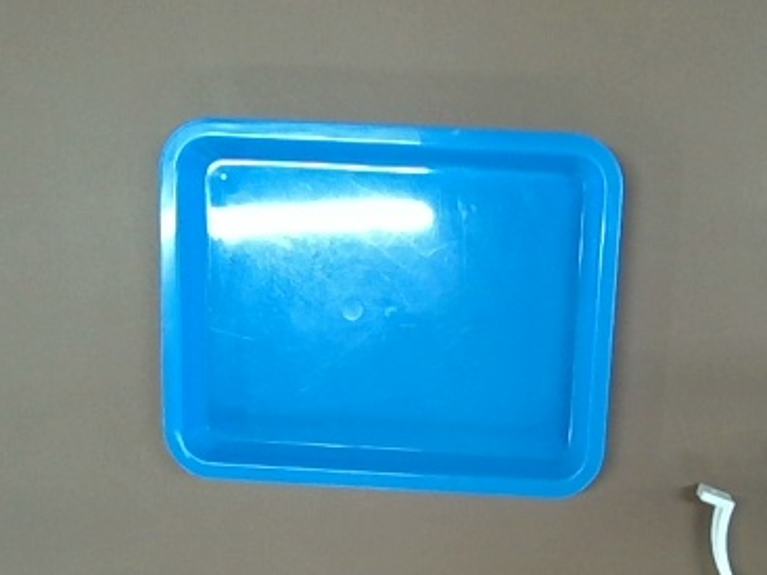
Input: will need to grip the blue tray, how wide is it
Reply in plain English.
Output: 33.2 cm wide.
